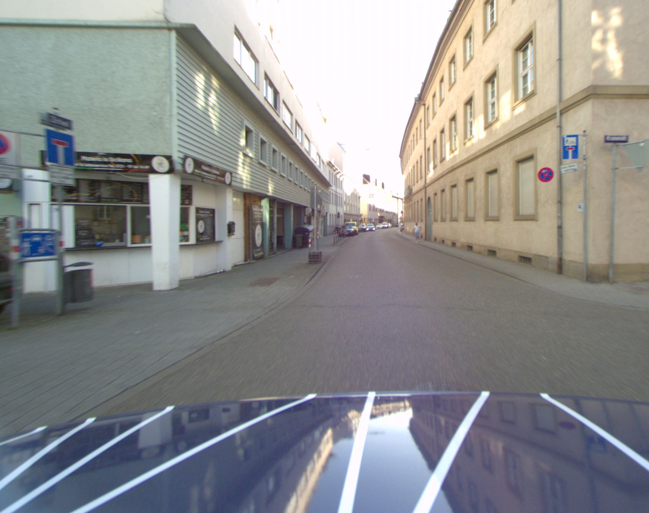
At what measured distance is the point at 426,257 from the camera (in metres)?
16.4

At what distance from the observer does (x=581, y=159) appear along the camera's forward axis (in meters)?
7.75

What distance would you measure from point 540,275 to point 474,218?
263 inches

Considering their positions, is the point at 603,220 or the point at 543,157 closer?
the point at 603,220

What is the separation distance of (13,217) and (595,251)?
14.0 meters

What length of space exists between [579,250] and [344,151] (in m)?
53.3

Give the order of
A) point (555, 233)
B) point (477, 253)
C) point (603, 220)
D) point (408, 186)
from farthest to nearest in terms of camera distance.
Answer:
point (408, 186) > point (477, 253) > point (555, 233) > point (603, 220)

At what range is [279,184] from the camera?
1792cm

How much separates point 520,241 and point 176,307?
1093cm

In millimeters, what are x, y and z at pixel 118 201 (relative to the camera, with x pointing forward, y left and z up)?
(9451, 5226, 1472)

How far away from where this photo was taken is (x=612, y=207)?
738 centimetres

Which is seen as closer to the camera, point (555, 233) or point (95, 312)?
point (95, 312)

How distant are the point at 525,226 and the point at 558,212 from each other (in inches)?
89.4

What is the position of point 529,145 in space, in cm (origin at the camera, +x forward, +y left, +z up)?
(1034, -703, 377)

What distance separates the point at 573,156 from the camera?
7458 mm

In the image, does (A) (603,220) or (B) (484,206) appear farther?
(B) (484,206)

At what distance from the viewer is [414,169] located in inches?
1466

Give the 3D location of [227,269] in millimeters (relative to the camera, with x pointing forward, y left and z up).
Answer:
(12263, 3225, -382)

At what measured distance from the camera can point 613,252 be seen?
7.36 metres

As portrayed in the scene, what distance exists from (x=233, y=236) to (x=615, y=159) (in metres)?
11.5

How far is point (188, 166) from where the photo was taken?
28.8ft

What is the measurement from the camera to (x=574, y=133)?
788 cm

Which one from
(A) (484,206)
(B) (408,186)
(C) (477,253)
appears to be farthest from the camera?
(B) (408,186)
